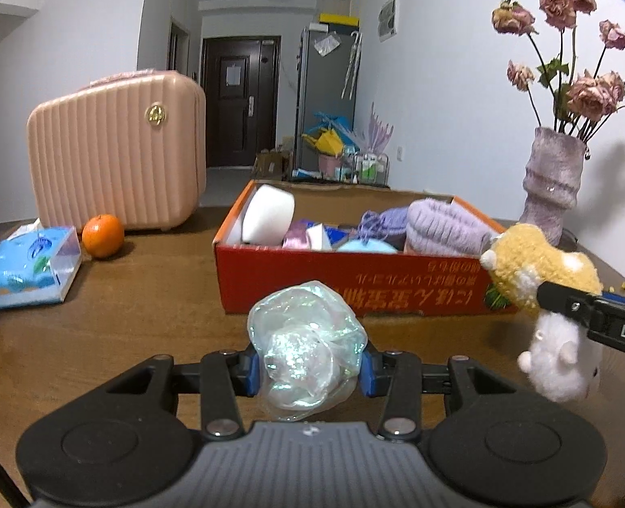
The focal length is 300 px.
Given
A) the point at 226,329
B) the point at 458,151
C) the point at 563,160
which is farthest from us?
the point at 458,151

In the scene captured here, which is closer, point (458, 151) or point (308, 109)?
point (458, 151)

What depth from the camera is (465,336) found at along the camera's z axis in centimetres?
25.9

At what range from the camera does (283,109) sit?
4.31 meters

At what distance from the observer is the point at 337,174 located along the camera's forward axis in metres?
2.46

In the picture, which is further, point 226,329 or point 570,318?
point 226,329

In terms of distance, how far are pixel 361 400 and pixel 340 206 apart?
32.4 centimetres

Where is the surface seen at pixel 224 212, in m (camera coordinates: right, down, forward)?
(-0.156, -0.075, 0.522)

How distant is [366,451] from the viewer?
0.05 metres

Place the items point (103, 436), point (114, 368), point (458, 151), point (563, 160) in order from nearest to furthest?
point (103, 436)
point (114, 368)
point (563, 160)
point (458, 151)

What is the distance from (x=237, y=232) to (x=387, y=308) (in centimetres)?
16.4

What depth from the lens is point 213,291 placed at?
30.4 cm

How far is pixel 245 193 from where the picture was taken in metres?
0.37

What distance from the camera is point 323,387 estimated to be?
116 millimetres

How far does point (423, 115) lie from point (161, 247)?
1553 mm

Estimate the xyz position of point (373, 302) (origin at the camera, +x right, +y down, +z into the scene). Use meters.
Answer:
(0.055, 0.044, 0.270)

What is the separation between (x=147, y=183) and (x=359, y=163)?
170.7 centimetres

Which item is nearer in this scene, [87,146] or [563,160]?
[87,146]

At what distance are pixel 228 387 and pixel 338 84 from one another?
10.134ft

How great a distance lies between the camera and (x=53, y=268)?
0.783 feet

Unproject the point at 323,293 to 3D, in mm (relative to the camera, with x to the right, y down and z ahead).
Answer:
(5, 18, 139)

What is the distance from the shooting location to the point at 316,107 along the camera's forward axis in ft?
8.92

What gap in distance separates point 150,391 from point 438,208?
0.34 m
